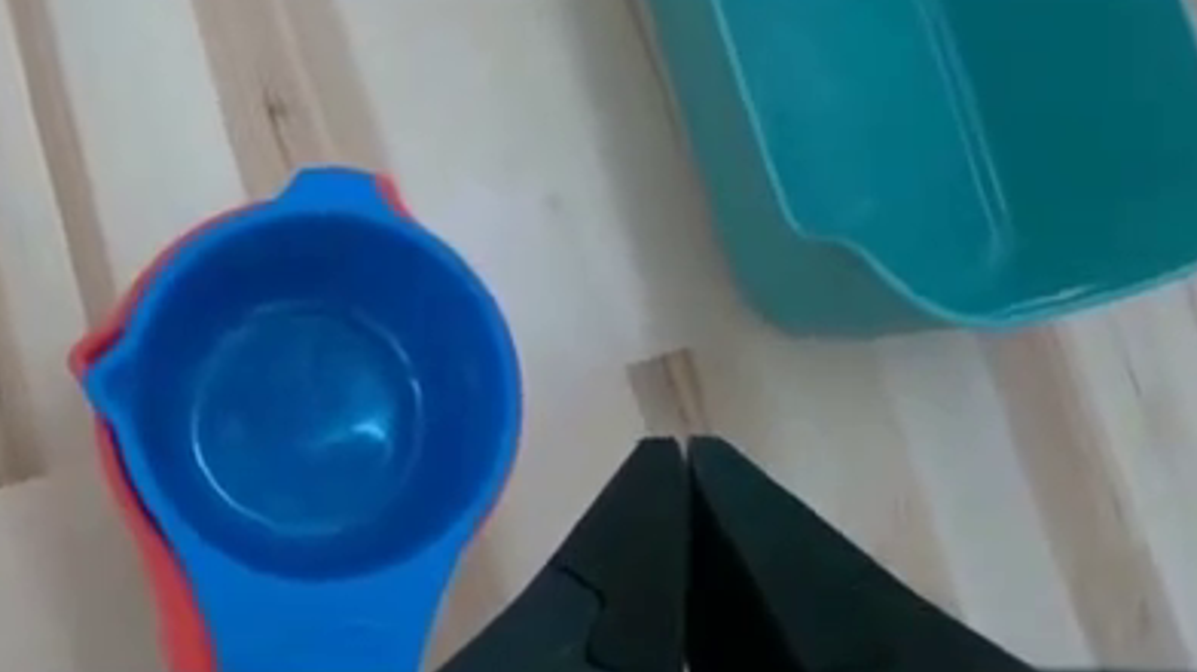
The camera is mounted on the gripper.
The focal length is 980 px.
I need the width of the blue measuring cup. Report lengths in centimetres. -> 7.9
